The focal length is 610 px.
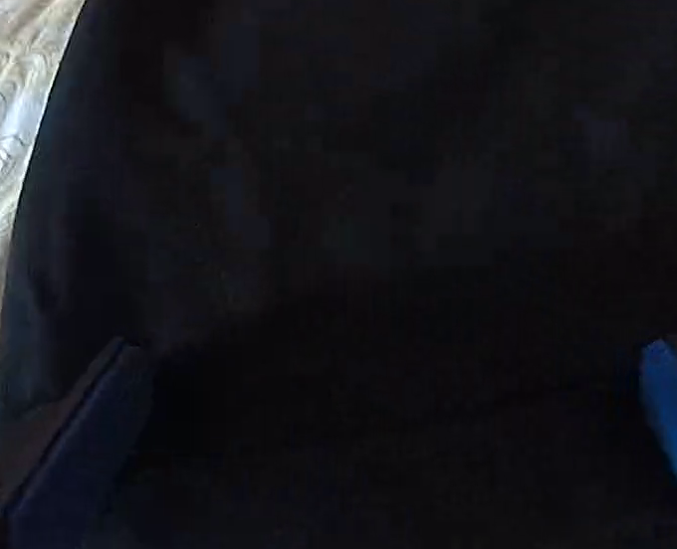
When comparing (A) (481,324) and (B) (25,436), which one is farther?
(A) (481,324)

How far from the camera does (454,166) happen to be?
0.432 feet

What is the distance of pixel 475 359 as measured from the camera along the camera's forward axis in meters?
0.112

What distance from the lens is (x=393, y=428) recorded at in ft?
0.358

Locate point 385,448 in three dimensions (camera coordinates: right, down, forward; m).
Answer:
(0.008, 0.032, 0.108)

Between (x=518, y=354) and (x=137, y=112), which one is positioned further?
(x=137, y=112)

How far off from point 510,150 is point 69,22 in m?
0.193

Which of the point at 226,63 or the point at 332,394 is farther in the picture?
the point at 226,63

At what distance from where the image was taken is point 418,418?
10.9 cm

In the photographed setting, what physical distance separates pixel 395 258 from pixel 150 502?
0.069 meters

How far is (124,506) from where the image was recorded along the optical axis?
4.21 inches

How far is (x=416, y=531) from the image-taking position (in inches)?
4.00

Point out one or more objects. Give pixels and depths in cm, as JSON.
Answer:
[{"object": "folded black pants", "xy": [499, 177], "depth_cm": 12.9}]

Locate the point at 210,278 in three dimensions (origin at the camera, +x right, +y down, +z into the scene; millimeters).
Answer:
(-26, 1, 124)

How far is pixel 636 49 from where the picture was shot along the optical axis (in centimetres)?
14.0

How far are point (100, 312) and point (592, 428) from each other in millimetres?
99

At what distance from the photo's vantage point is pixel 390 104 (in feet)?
0.464

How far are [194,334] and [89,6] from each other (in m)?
0.111
